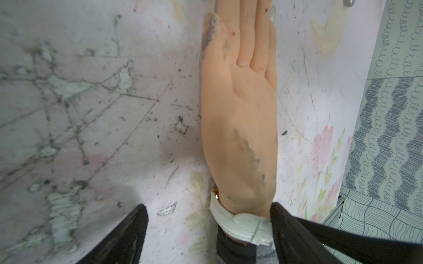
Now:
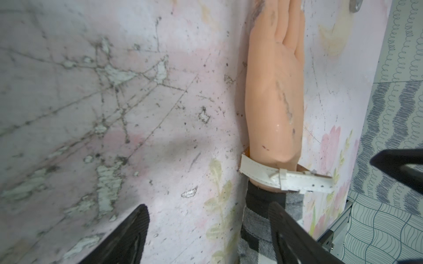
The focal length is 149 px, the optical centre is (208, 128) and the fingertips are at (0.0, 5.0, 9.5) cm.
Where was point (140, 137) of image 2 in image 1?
[102, 157]
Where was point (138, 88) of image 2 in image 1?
[95, 100]
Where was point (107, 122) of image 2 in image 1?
[57, 143]
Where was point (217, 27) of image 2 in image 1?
[193, 26]
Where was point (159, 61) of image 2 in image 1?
[121, 68]
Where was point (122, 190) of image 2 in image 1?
[83, 217]
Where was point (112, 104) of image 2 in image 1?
[61, 122]
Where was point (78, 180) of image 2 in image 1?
[23, 213]
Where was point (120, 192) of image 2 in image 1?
[80, 219]
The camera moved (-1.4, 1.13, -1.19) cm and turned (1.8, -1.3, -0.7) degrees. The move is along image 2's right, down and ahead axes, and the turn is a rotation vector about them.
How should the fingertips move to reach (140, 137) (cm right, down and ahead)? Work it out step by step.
Match in image 1: (102, 157)
Lens distortion: small
With the camera's turn undone = (102, 157) rotated by (-1.8, 1.3, 0.7) degrees = (106, 160)
Shift in x = 106 − 140 = -34 px
Pixels from centre = 106 − 208 = -102 px
Depth = (focal length × move right − pixels from centre × move ahead) / shift = (149 × (-1.4) − (-102) × (-1.19)) / (-34) = (-208.6 − 121.38) / (-34) = -329.98 / (-34) = 9.7 cm
Right of the camera = (x − centre x) × depth / focal length = (140 − 208) × 9.7 / 149 = -4.4 cm
Down from the camera = (y − centre y) × depth / focal length = (137 − 128) × 9.7 / 149 = 0.6 cm
From the fingertips = (right, down, depth) − fingertips = (-4.4, 0.6, 9.7) − (0.0, 5.0, 9.5) = (-4.4, -4.4, 0.2) cm
Between the fingers? no
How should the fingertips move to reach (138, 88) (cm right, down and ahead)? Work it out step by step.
Match in image 1: (95, 100)
Lens distortion: small
With the camera's turn undone = (95, 100) rotated by (-1.8, 1.3, 0.7) degrees = (101, 104)
Shift in x = 101 − 138 = -37 px
Pixels from centre = 101 − 208 = -107 px
Depth = (focal length × move right − pixels from centre × move ahead) / shift = (149 × (-1.4) − (-107) × (-1.19)) / (-37) = (-208.6 − 127.33) / (-37) = -335.93 / (-37) = 9.1 cm
Right of the camera = (x − centre x) × depth / focal length = (138 − 208) × 9.1 / 149 = -4.3 cm
Down from the camera = (y − centre y) × depth / focal length = (88 − 128) × 9.1 / 149 = -2.4 cm
From the fingertips = (right, down, depth) − fingertips = (-4.3, -2.4, 9.1) − (0.0, 5.0, 9.5) = (-4.3, -7.4, -0.4) cm
Between the fingers? no
